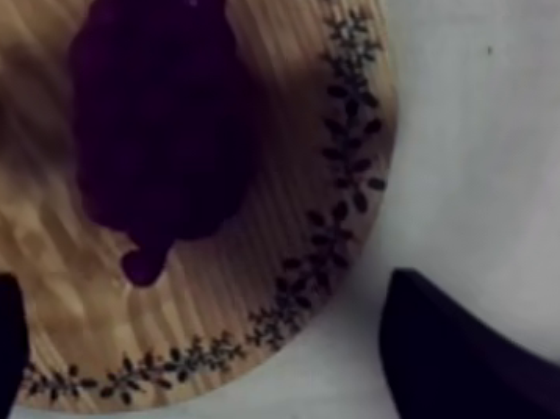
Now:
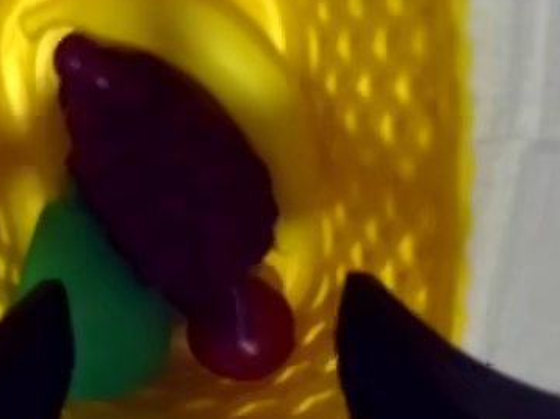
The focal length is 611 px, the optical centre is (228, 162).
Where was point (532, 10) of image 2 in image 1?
out of view
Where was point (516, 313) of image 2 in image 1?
out of view
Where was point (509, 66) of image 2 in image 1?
out of view
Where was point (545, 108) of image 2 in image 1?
out of view
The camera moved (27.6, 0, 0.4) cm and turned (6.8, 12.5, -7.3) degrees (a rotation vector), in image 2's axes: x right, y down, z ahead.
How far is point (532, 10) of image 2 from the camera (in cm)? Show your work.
Same point in image 1: out of view, so can't triangulate
Depth by eye ~ 26.0 cm
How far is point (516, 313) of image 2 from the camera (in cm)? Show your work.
Same point in image 1: out of view, so can't triangulate
Depth by eye ~ 29.9 cm
